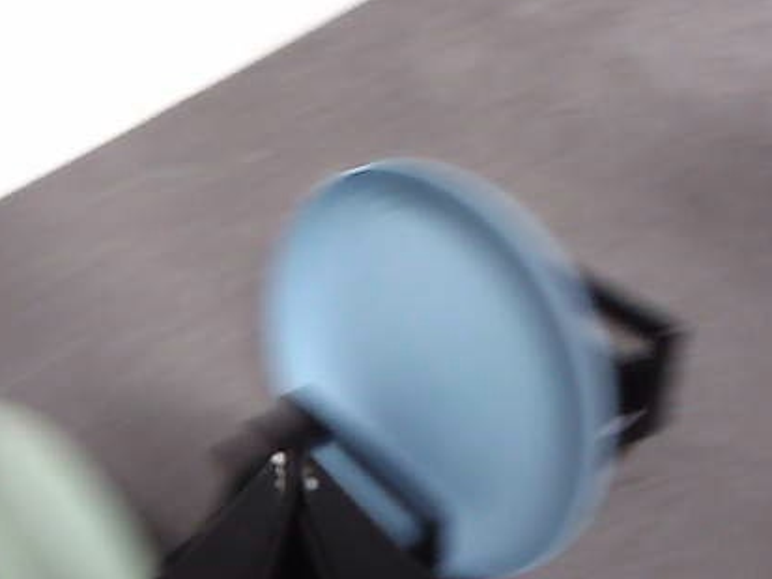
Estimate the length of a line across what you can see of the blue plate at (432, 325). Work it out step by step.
Actual span ≈ 20.2 cm
Edge pixels: (310, 200), (591, 513)
Span in pixels = sqrt((591 - 310)^2 + (513 - 200)^2) = 421 px
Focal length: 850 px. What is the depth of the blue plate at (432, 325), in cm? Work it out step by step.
Depth = focal length * actual span / span in pixels = 850 * 20.2 / 421 = 40.8 cm
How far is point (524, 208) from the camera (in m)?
0.624
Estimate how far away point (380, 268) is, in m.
0.427
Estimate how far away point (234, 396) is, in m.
0.546
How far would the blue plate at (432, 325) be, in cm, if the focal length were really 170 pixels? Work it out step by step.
Depth = focal length * actual span / span in pixels = 170 * 20.2 / 421 = 8.2 cm
